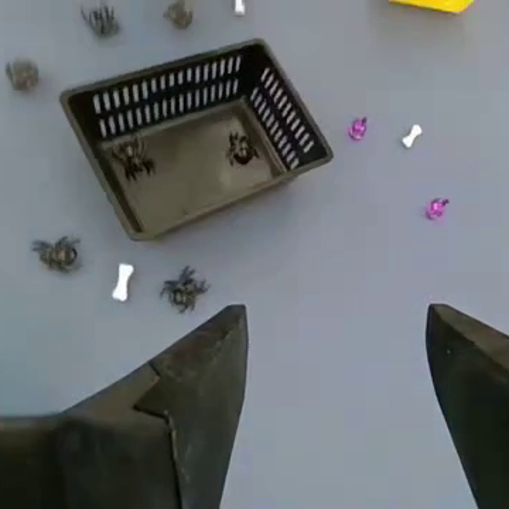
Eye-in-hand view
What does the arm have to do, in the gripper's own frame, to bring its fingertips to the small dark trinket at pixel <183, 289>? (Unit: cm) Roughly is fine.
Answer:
Shift 9 cm to the left, 8 cm down and 20 cm forward.
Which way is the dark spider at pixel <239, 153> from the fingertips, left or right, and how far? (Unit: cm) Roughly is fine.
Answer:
Probably 5 cm to the left.
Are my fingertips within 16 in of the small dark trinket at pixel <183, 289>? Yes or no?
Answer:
Yes
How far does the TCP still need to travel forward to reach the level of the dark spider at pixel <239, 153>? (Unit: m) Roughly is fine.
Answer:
About 0.28 m.
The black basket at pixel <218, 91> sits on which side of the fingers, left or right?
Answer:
Pretty sure it's left.
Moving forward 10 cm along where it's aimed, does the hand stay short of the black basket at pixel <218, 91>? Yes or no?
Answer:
Yes
